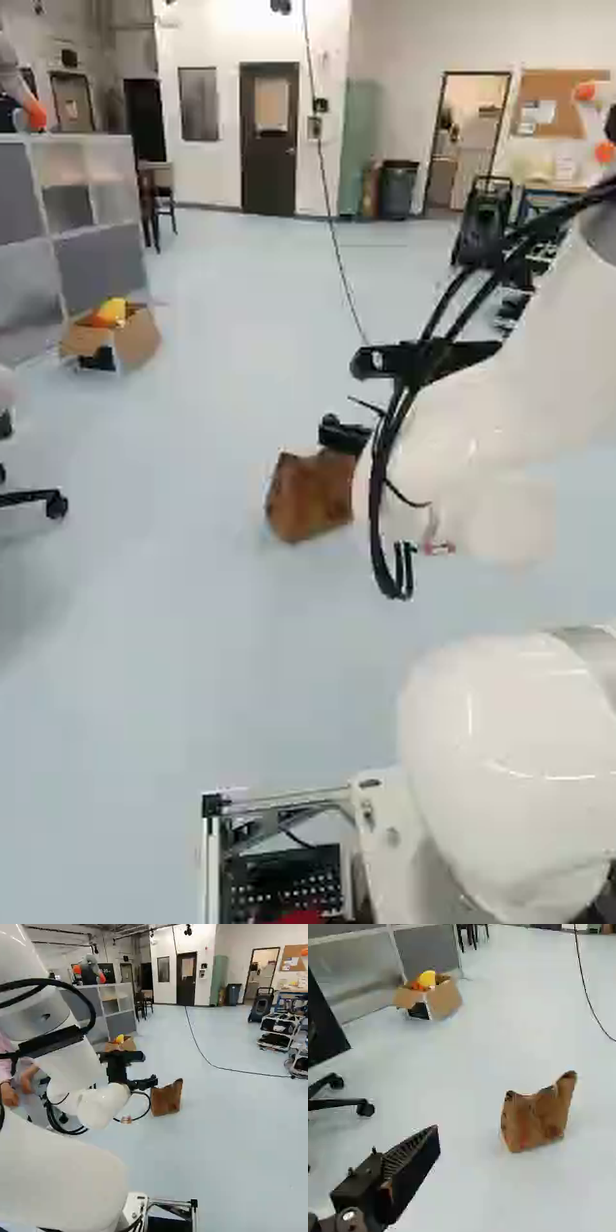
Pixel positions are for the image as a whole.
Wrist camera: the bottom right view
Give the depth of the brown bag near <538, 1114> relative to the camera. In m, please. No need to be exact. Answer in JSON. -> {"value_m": 1.00}
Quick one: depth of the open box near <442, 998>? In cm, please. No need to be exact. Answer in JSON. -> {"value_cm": 227}
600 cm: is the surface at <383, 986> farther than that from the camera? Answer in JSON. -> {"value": false}
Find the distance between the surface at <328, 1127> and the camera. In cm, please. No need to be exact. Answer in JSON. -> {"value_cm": 147}
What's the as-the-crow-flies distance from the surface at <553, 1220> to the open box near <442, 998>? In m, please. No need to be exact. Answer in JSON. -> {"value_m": 1.99}
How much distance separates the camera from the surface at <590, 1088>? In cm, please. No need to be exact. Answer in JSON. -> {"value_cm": 131}
